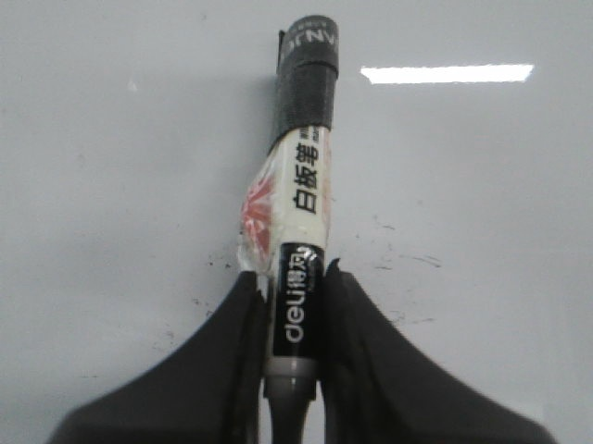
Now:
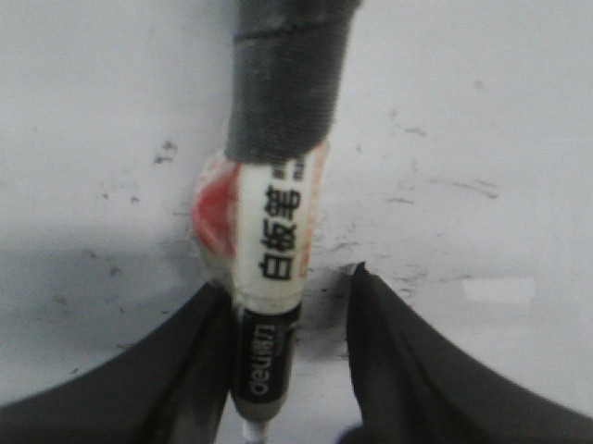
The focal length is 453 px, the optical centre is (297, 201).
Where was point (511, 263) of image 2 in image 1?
[455, 310]
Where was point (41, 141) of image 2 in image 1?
[182, 231]
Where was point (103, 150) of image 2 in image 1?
[215, 236]
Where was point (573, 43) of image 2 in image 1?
[467, 181]
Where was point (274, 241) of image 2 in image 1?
moved
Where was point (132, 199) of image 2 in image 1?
[227, 265]
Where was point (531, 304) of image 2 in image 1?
[473, 340]
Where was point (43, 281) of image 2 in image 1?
[164, 319]
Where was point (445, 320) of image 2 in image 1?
hidden
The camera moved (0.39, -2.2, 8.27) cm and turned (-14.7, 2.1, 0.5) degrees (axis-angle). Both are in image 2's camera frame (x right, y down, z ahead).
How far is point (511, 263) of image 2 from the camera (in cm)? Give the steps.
Match in image 1: (455, 310)
Lens distortion: small
With the camera's turn undone = (455, 310) rotated by (14.7, -2.1, -0.5) degrees = (433, 190)
Shift in x = 433 - 511 = -78 px
Pixels from centre = 433 - 297 = 136 px
Depth = (focal length * move right - pixels from centre * move ahead) / shift = (453 * 0.39 - 136 * 8.27) / (-78) = (176.67 - 1124.72) / (-78) = -948.05 / (-78) = 12.2 cm
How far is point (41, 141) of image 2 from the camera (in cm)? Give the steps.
Match in image 1: (182, 231)
Lens distortion: small
With the camera's turn undone = (182, 231) rotated by (14.7, -2.1, -0.5) degrees = (162, 114)
Shift in x = 162 - 41 = 121 px
Pixels from centre = 162 - 297 = -135 px
Depth = (focal length * move right - pixels from centre * move ahead) / shift = (453 * 0.39 - (-135) * 8.27) / 121 = (176.67 - (-1116.45)) / 121 = 1293.12 / 121 = 10.7 cm
